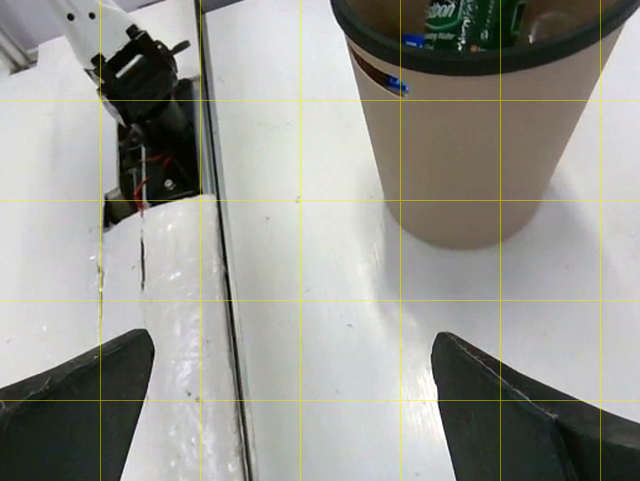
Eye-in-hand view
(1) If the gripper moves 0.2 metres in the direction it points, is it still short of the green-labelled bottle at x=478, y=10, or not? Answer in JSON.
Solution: {"answer": true}
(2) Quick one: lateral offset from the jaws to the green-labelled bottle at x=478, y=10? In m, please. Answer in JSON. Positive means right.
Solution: {"right_m": 0.11}
